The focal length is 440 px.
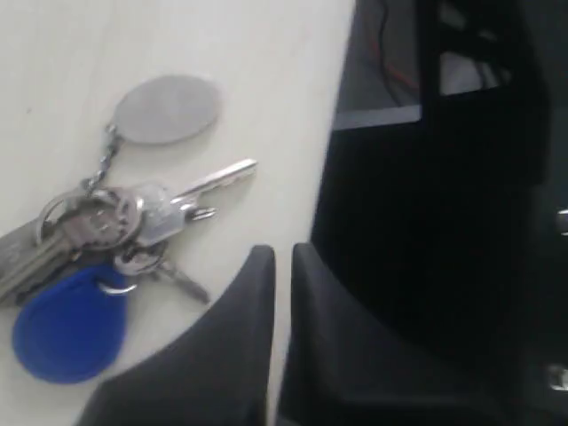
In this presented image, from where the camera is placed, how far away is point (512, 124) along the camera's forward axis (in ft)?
0.597

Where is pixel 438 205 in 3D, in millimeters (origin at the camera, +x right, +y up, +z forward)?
(61, -5, 171)

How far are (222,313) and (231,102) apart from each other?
0.313 feet

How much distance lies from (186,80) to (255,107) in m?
0.026

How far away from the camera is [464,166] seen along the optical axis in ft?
0.575

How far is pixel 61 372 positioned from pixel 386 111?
0.473ft

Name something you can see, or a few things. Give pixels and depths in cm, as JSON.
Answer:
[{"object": "round blue tag", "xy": [72, 324], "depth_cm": 13.6}, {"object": "keys", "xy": [107, 223], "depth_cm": 14.2}, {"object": "oval grey tag", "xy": [167, 108], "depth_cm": 15.5}]

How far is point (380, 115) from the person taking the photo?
173 mm

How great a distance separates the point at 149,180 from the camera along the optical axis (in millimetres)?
151

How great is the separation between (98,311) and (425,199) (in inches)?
4.84

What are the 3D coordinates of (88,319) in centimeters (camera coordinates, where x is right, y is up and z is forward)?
(-6.1, -3.9, 13.8)

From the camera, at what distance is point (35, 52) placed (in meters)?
0.151

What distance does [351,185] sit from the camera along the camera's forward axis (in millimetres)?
166

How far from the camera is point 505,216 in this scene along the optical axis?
0.175 metres

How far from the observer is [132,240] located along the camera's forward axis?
14.2 centimetres
